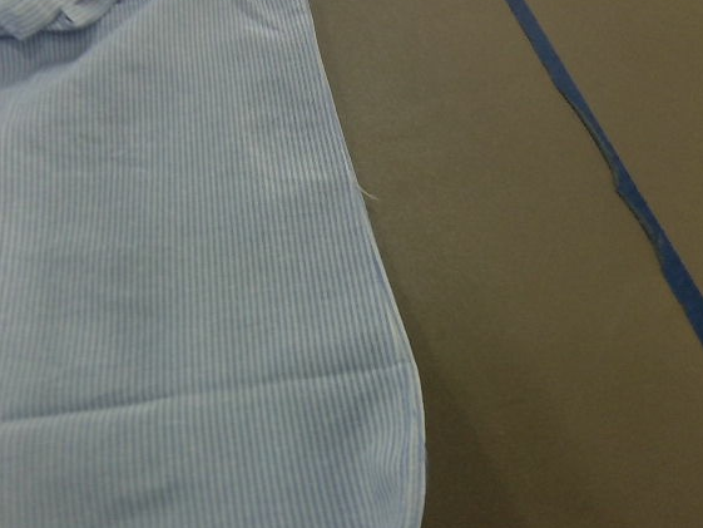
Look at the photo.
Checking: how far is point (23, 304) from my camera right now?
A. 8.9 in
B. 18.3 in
A
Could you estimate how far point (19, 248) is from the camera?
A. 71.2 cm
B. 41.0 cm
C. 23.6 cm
C
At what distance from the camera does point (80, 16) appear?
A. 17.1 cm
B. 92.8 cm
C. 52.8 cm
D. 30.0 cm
D
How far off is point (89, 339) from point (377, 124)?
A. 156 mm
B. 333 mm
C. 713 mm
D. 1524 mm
A
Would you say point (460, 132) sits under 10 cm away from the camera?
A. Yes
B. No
B
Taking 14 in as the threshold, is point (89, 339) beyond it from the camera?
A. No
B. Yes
A
